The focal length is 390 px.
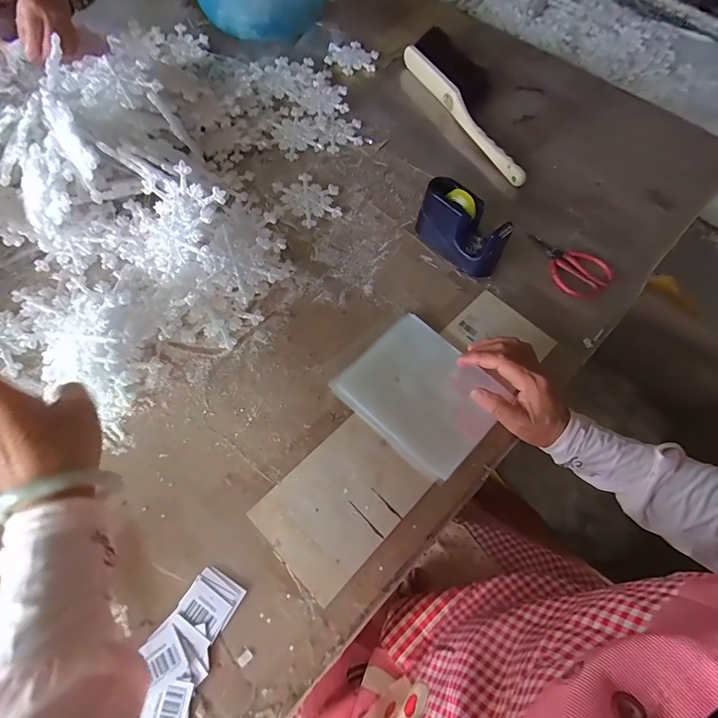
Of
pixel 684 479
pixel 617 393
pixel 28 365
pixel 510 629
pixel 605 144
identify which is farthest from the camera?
pixel 617 393

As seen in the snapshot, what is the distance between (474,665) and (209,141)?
30.02 inches

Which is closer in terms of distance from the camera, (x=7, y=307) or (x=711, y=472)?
(x=711, y=472)

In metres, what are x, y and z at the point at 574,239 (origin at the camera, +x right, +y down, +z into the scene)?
(0.352, -0.195, 0.638)

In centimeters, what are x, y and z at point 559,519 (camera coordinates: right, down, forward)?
(48.5, 38.9, 94.5)

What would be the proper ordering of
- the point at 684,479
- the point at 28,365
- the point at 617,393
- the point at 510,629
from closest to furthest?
the point at 510,629 → the point at 684,479 → the point at 28,365 → the point at 617,393

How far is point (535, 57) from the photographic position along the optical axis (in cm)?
99.7

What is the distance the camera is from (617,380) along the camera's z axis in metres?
1.159

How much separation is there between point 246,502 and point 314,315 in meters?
0.238

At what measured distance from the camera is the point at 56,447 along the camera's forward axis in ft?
0.858

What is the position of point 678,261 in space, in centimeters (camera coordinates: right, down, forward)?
(83.2, -25.4, 101.9)

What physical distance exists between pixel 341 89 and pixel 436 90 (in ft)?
0.641

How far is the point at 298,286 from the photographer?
1.730ft

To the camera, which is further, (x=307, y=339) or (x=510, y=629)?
(x=307, y=339)

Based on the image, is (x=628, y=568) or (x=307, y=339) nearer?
(x=307, y=339)

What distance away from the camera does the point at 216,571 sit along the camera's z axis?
36.7cm

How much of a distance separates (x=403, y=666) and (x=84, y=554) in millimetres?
349

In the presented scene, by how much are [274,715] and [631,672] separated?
0.919 ft

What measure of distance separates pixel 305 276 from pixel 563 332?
1.199 feet

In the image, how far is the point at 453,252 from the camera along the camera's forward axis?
55.6 cm

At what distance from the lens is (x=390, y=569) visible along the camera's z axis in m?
0.382

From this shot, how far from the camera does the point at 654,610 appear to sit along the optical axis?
264 mm

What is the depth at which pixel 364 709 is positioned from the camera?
38.9cm
